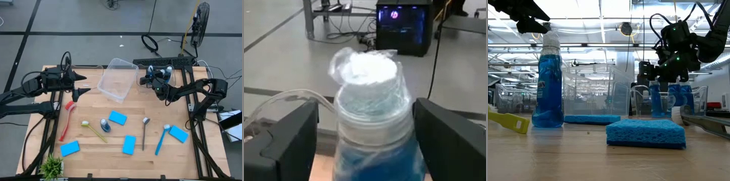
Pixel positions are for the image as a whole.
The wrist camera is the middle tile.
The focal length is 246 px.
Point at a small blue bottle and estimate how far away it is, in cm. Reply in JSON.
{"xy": [373, 126], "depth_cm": 9.7}
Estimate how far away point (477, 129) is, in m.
0.07
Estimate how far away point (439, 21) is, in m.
2.63
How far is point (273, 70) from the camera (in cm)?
219.5
